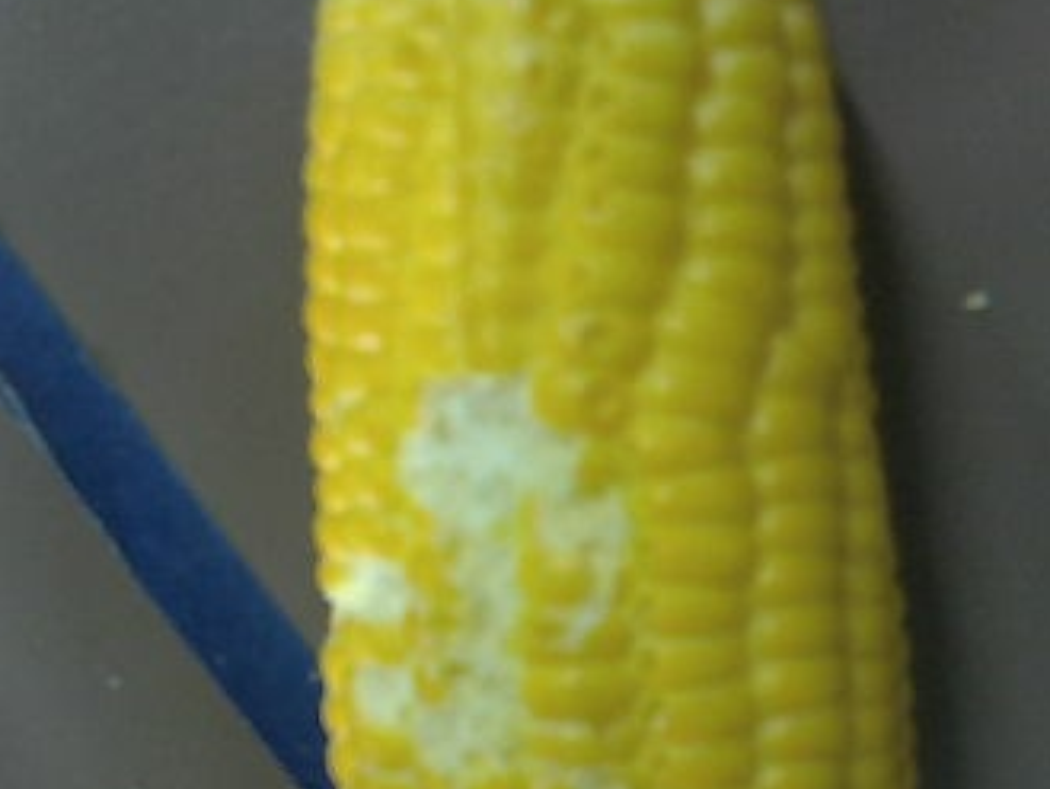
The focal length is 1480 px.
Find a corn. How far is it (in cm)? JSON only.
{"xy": [604, 595], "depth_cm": 10.6}
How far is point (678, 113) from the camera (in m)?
0.103
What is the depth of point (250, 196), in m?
0.142
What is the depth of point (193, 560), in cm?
14.9
